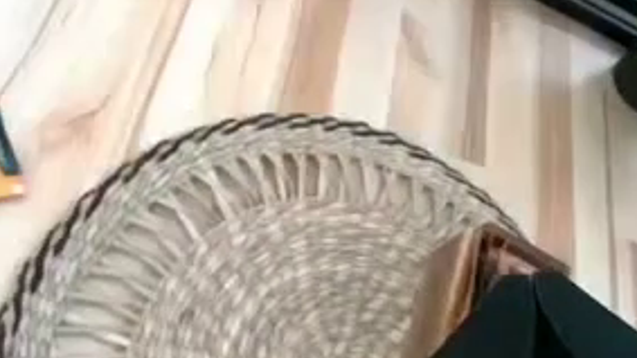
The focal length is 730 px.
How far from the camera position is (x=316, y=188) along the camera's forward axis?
49.8cm

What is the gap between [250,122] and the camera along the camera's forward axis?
1.647ft

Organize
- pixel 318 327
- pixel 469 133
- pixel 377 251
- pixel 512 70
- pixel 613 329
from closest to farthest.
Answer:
pixel 613 329
pixel 318 327
pixel 377 251
pixel 469 133
pixel 512 70

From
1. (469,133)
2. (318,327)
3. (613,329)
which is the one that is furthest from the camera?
(469,133)

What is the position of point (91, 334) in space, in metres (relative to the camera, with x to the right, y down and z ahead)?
(-0.114, 0.080, 0.406)

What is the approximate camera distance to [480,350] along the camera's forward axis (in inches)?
3.02

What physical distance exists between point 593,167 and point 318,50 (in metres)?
0.27

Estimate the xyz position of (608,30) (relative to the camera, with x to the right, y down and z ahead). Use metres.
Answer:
(0.299, -0.155, 0.713)

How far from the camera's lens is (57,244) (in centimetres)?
42.3

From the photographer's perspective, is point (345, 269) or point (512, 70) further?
point (512, 70)

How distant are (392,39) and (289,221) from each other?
7.83 inches

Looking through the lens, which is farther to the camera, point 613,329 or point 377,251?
point 377,251

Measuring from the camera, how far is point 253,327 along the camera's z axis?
1.439 ft

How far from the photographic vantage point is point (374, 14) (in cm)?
60.0

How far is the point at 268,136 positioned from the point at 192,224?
0.272 feet

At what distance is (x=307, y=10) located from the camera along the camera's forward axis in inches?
22.59

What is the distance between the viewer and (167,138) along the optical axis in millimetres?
479

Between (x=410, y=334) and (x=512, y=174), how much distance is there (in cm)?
17.9

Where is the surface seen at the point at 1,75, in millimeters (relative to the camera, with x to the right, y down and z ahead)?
(-177, -59, 459)

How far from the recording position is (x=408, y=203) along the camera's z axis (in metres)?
0.52

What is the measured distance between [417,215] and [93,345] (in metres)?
0.23

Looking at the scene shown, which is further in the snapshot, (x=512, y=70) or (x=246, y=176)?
(x=512, y=70)

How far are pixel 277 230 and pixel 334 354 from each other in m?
0.09
